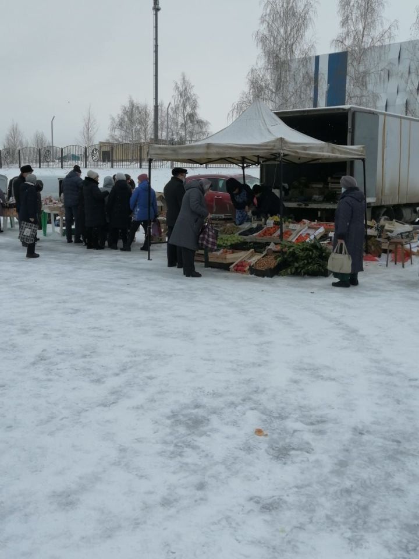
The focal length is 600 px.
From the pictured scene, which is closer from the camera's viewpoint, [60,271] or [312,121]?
[60,271]

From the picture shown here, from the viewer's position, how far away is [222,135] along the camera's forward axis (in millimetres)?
11695

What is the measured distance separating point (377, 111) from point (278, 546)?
12.0 metres

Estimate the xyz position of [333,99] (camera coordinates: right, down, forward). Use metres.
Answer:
(8.07, -11.70, 38.72)

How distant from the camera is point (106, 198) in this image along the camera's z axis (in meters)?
14.0

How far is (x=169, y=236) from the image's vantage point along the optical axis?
1163 centimetres

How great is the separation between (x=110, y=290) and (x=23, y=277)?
6.34 ft

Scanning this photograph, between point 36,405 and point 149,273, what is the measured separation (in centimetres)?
595

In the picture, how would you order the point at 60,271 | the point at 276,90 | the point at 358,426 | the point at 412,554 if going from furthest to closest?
the point at 276,90, the point at 60,271, the point at 358,426, the point at 412,554

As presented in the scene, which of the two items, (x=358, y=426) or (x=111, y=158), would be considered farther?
(x=111, y=158)

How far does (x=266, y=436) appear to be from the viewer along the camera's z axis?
13.2ft

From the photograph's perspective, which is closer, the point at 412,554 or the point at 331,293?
the point at 412,554

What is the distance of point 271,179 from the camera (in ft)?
50.3

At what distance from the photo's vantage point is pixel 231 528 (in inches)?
118

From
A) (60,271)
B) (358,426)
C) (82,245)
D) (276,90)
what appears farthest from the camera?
(276,90)

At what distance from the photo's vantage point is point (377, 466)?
3.62 metres

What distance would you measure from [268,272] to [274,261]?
0.33m

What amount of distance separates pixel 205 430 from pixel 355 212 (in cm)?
562

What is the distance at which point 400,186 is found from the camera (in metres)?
14.4

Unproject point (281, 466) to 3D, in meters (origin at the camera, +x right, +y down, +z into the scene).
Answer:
(0.44, 1.13, 3.61)

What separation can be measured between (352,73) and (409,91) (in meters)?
5.97

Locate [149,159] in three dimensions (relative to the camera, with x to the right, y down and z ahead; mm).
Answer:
(-1145, -2307, 11445)

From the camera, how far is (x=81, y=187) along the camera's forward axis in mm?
13578
